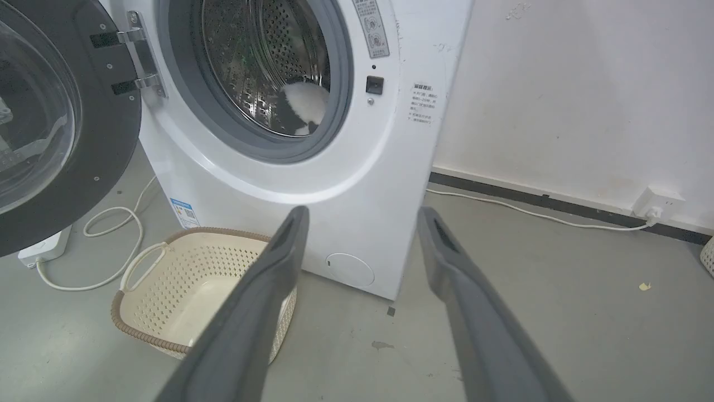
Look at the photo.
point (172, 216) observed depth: 827 mm
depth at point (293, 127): 658 mm
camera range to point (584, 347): 568 mm
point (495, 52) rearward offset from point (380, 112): 328 mm
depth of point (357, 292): 658 mm
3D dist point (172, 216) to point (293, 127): 498 mm
